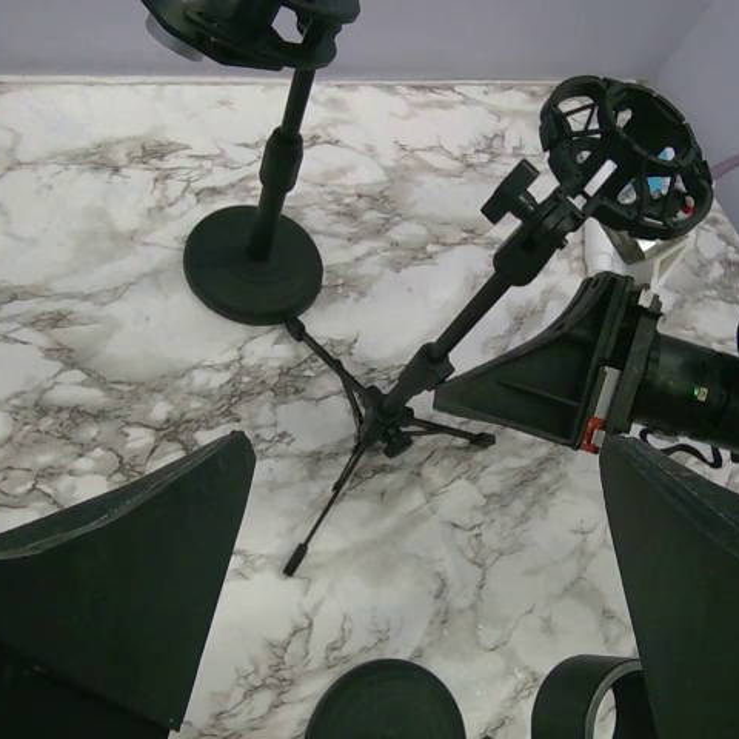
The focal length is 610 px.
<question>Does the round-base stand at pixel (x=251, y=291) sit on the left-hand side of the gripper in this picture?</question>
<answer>Yes.</answer>
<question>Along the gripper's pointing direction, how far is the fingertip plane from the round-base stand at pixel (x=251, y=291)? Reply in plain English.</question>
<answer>Moving straight along its axis, the tool tip reaches the level of the round-base stand at pixel (x=251, y=291) after 0.274 m.</answer>
